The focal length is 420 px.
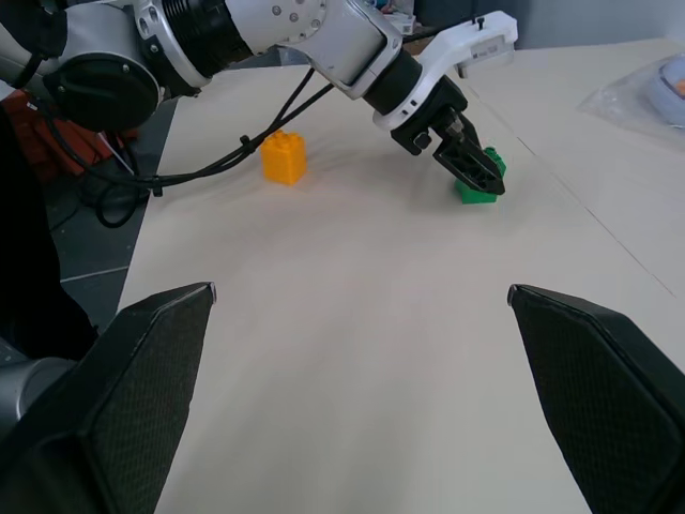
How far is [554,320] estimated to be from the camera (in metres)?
0.08

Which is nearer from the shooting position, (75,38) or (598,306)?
(598,306)

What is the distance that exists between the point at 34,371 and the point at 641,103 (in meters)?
0.70

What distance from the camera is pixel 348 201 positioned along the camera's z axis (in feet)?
1.26

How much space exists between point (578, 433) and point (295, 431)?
17.5 centimetres

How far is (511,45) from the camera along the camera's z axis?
1.010 feet

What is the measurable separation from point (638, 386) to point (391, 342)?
0.684ft

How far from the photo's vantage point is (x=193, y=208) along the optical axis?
0.39m

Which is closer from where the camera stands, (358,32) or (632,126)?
(358,32)

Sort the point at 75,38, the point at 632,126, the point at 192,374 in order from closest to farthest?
the point at 192,374 → the point at 75,38 → the point at 632,126

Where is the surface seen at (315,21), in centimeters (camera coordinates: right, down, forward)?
(-1.5, -15.8, 28.3)

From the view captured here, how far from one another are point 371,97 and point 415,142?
0.168 feet

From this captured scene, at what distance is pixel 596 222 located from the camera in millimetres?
354

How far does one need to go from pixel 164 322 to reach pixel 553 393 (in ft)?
0.25

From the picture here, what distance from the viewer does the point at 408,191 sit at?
1.292 feet

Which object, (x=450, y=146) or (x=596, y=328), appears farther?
(x=450, y=146)

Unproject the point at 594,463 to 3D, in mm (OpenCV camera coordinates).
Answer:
(43, 34, 69)

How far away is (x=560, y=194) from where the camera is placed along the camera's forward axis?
385 millimetres

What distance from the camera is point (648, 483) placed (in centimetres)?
5.9

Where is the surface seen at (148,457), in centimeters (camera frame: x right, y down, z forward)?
(-3.0, 3.2, 6.6)

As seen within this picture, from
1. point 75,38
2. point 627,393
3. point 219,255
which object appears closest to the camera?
point 627,393

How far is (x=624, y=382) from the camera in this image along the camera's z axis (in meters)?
0.06

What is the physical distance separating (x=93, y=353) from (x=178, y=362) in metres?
0.02
